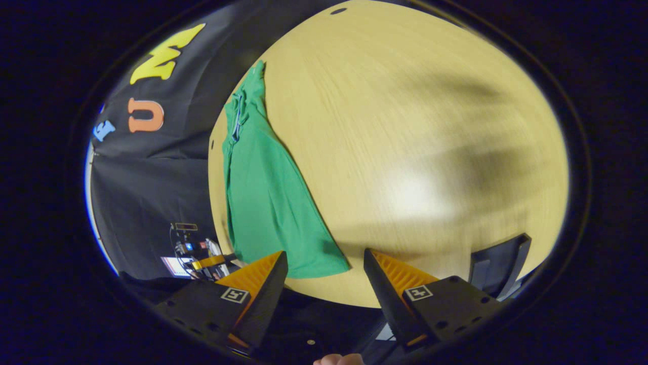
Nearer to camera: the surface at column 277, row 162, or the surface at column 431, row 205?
the surface at column 431, row 205
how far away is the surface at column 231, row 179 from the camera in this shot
37.7 centimeters
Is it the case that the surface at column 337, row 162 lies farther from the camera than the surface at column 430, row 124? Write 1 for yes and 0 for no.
1
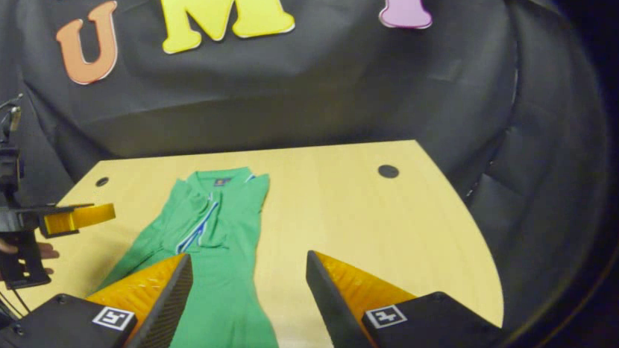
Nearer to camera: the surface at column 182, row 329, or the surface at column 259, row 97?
the surface at column 182, row 329
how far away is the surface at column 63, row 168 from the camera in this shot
57.4 centimeters
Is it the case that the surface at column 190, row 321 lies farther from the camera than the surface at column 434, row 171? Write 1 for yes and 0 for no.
0
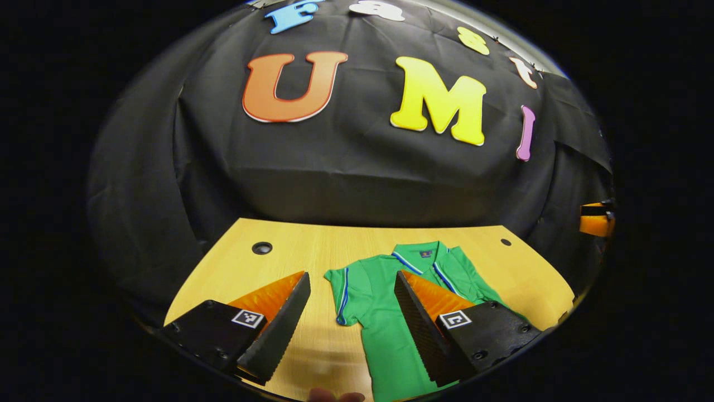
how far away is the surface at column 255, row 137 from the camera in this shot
39.1 centimeters
